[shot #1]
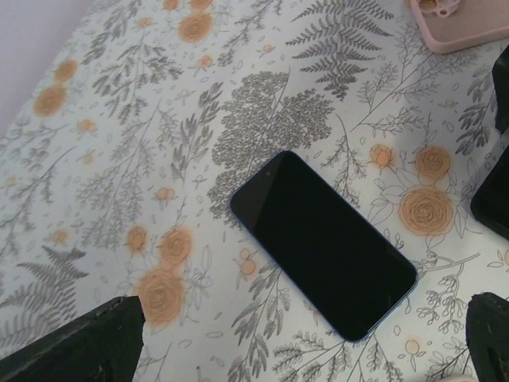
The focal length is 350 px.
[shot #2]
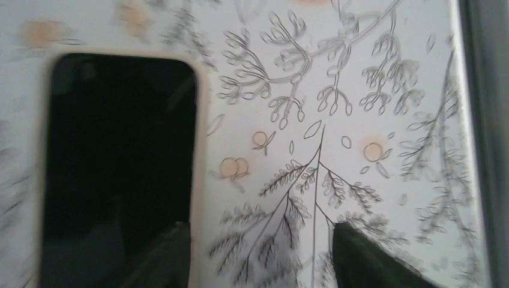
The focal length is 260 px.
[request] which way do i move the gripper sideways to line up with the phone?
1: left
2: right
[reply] 1
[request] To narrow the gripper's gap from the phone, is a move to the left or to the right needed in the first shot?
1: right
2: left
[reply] 1
